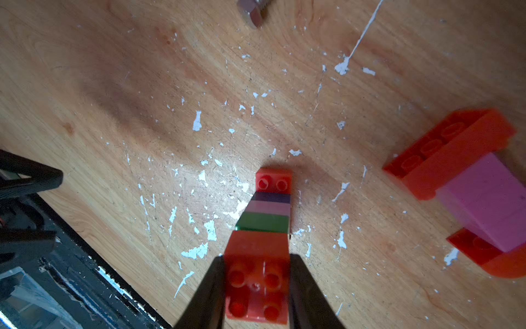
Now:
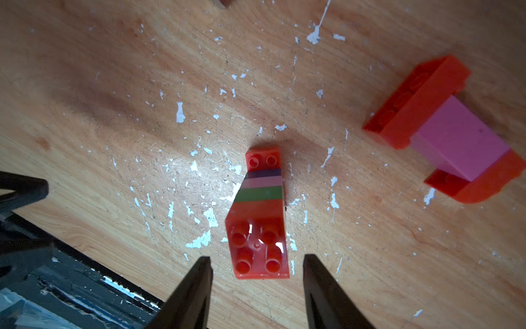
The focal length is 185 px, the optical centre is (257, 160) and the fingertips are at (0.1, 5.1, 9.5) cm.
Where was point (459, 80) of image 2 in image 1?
[501, 137]
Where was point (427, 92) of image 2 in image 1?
[462, 144]
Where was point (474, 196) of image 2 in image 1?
[506, 270]
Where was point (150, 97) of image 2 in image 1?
[172, 101]
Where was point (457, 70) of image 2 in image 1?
[499, 126]
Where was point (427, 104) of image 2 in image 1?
[460, 157]
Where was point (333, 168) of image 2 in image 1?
[345, 204]
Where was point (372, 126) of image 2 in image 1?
[394, 169]
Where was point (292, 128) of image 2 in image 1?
[307, 156]
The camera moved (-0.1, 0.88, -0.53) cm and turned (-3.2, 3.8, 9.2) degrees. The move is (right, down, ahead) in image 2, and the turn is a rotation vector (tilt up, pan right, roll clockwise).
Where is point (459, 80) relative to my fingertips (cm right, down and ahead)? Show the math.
Same point in image 1: (501, 137)
Lens distortion: small, but non-square pixels can throw off triangulation
Depth ≈ 12.7 cm
Right of the camera ≈ 14.0 cm
Down from the camera ≈ -5.1 cm
From the fingertips = (right, down, depth) − fingertips = (14.0, -5.1, 12.7) − (0.1, 5.1, 9.5) = (13.9, -10.2, 3.2) cm
Between the fingers? no
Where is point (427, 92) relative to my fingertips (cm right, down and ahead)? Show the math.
Same point in image 1: (462, 144)
Lens distortion: small, but non-square pixels can throw off triangulation
Depth ≈ 13.1 cm
Right of the camera ≈ 12.1 cm
Down from the camera ≈ -4.5 cm
From the fingertips = (right, down, depth) − fingertips = (12.1, -4.5, 13.1) − (0.1, 5.1, 9.5) = (12.0, -9.6, 3.6) cm
Between the fingers? no
